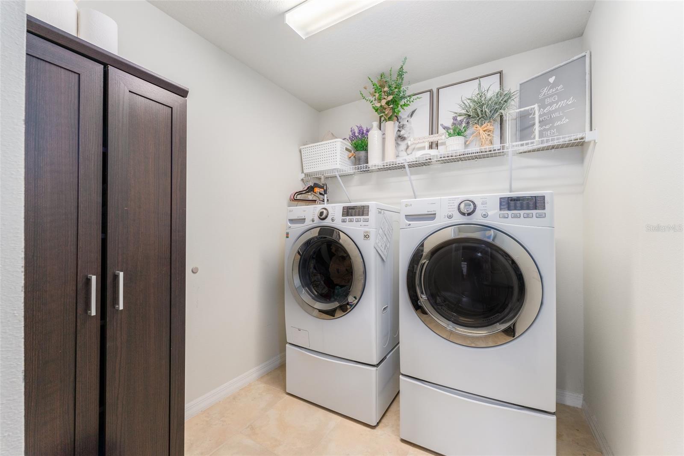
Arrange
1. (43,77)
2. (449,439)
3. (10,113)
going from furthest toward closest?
(449,439)
(43,77)
(10,113)

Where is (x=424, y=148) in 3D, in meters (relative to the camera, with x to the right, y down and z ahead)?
(0.70, -0.67, 2.29)

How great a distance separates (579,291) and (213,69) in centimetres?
289

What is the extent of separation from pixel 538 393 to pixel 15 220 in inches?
69.3

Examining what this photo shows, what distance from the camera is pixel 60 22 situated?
966 millimetres

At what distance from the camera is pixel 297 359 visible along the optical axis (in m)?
1.88

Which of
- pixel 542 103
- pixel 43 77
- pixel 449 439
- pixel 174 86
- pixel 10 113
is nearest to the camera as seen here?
pixel 10 113

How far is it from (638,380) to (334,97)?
8.97 feet

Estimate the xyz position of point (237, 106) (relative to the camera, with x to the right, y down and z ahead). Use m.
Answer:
(-0.78, -0.91, 2.03)

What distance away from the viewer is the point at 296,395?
1.90 m

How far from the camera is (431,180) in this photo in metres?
2.27

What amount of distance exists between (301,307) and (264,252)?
2.11ft

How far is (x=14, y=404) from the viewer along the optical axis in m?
0.36

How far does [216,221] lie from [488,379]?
1849mm

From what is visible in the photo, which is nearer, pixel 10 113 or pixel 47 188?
pixel 10 113

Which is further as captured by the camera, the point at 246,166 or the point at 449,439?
the point at 246,166

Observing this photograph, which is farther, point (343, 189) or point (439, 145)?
point (343, 189)

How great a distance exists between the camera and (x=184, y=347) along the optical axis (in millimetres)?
1178

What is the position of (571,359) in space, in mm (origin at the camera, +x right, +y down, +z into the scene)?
(1520, 871, 1792)

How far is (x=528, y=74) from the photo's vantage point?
1.96 meters

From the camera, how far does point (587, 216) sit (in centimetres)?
169

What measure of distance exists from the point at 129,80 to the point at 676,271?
1.97 m

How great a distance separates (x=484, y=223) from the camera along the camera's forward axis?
4.39 ft
